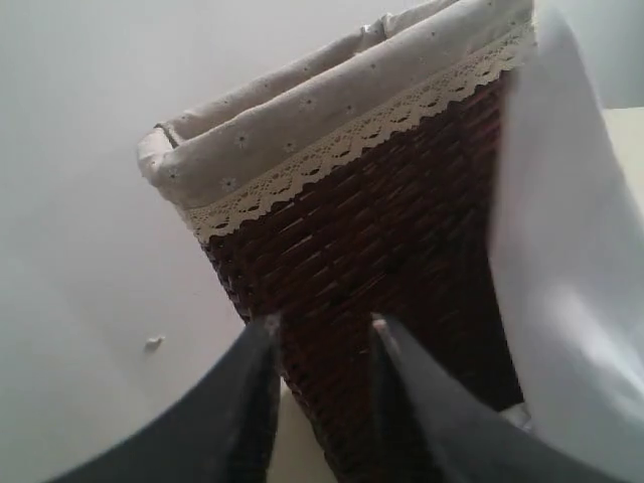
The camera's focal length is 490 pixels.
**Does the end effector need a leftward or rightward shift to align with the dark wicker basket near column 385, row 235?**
right

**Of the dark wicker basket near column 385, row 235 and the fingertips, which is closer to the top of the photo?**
the dark wicker basket near column 385, row 235

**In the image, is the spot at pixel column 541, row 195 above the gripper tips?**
yes

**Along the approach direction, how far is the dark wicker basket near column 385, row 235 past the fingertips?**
24.2 cm

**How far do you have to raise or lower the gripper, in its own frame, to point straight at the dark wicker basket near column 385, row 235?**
down by 7.0 cm

